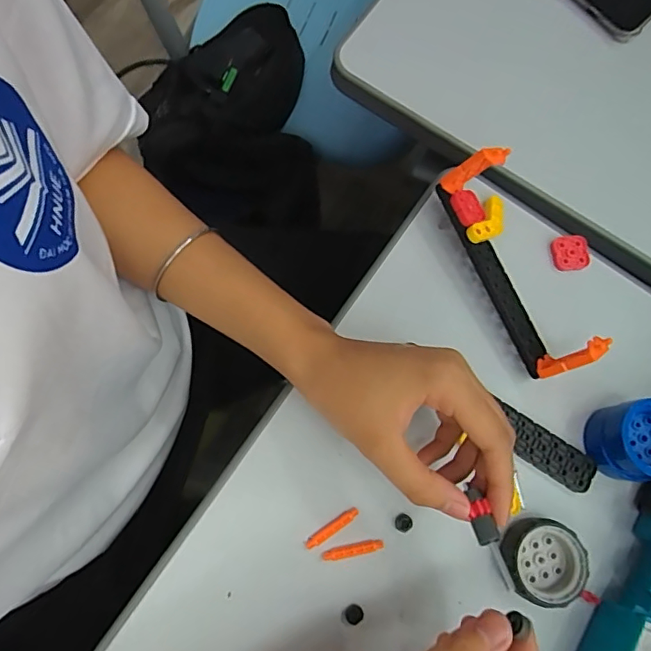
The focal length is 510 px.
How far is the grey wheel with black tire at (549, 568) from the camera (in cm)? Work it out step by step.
Edge pixels: (543, 517), (544, 608)
True size ~ 5.7 cm
Size in the image = sqrt((544 - 543)**2 + (608 - 517)**2) = 91 px
Depth = focal length * true size / size in the image = 510 * 5.7 / 91 = 31.9 cm
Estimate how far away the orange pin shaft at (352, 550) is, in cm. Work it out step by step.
Edge pixels: (321, 557), (383, 543)
True size ~ 3.9 cm
Size in the image = sqrt((383 - 321)**2 + (557 - 543)**2) = 64 px
Depth = focal length * true size / size in the image = 510 * 3.9 / 64 = 31.1 cm
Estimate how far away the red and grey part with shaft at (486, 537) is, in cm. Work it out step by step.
Edge pixels: (465, 488), (513, 589)
True size ~ 5.8 cm
Size in the image = sqrt((513 - 465)**2 + (589 - 488)**2) = 112 px
Depth = focal length * true size / size in the image = 510 * 5.8 / 112 = 26.4 cm
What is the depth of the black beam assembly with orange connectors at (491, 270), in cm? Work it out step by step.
Edge pixels: (465, 160), (576, 369)
True size ~ 16.1 cm
Size in the image = sqrt((576 - 465)**2 + (369 - 160)**2) = 237 px
Depth = focal length * true size / size in the image = 510 * 16.1 / 237 = 34.6 cm
